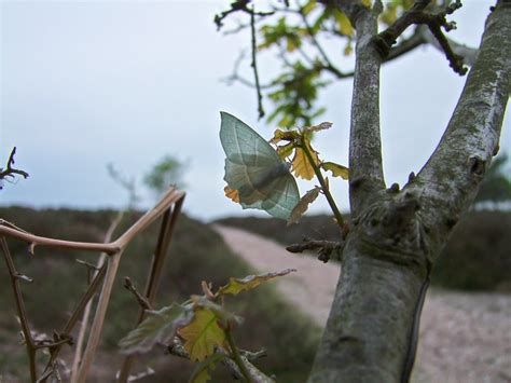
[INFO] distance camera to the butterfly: 27 cm
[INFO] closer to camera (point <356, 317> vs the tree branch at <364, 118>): point <356, 317>
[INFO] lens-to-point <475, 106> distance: 28 cm
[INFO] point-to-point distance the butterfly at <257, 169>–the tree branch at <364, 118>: 4 cm
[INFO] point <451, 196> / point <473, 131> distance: 3 cm
